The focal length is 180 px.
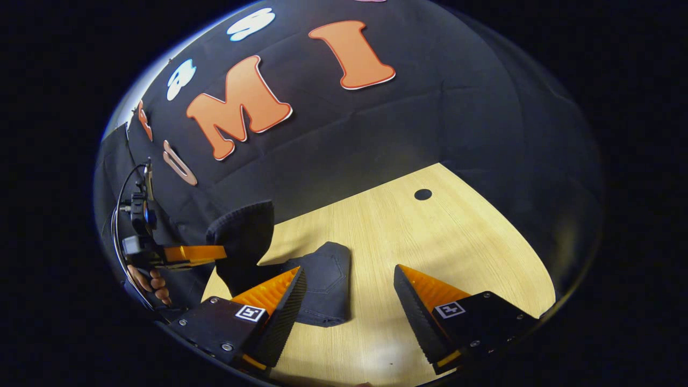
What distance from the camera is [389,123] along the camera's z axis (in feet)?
1.505

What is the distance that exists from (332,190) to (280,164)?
21.2 cm

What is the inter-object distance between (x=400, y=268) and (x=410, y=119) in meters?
0.485

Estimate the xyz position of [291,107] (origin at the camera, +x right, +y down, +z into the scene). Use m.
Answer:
(-0.152, -0.286, 0.410)

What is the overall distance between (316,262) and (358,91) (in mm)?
504

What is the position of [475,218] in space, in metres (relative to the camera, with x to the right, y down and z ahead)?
(0.306, 0.055, 0.323)

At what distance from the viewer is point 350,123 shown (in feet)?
1.499

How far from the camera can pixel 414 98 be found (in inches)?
15.69

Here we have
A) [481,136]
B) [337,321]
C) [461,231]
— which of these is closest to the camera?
[337,321]

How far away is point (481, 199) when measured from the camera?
35.1 centimetres

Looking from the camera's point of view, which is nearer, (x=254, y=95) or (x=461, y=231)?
(x=461, y=231)

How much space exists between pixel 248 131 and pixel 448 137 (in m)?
0.653

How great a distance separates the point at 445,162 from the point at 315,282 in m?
0.601

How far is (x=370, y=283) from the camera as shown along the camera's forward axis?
32.7cm

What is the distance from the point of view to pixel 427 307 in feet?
0.245

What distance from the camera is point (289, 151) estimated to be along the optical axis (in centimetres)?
51.2

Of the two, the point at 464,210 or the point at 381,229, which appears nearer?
the point at 464,210

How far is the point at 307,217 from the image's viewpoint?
0.663 metres

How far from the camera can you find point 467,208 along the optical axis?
0.357 meters

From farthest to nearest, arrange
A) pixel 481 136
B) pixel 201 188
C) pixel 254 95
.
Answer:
pixel 201 188
pixel 481 136
pixel 254 95

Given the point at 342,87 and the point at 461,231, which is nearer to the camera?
the point at 461,231

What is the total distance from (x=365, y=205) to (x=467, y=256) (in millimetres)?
361

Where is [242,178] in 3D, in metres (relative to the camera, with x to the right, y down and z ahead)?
(-0.391, -0.084, 0.573)
